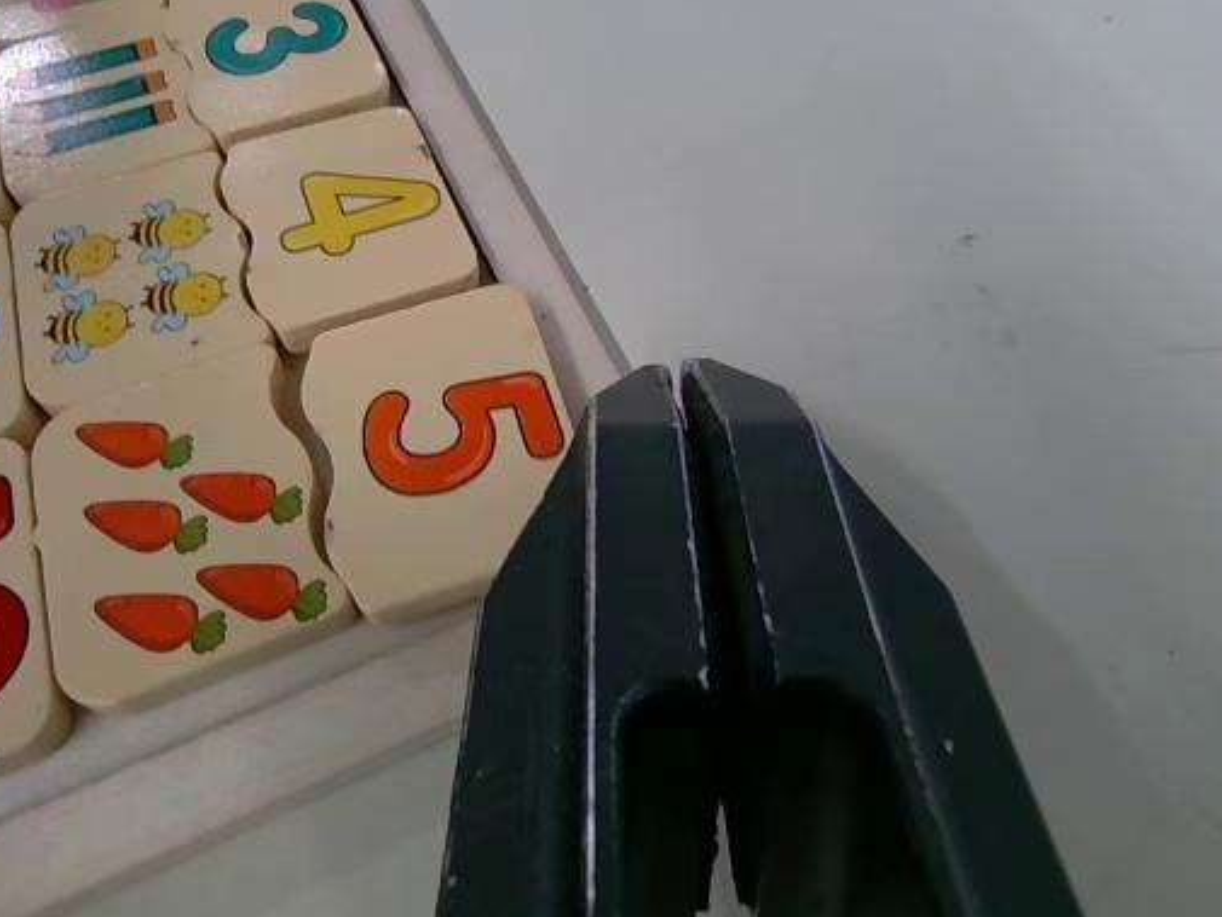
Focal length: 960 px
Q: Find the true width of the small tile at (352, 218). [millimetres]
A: 27 millimetres
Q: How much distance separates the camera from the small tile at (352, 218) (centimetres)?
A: 12.5 centimetres
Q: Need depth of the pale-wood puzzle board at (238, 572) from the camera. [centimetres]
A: 9.7 centimetres
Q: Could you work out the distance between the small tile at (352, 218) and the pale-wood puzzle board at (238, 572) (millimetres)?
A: 49 millimetres
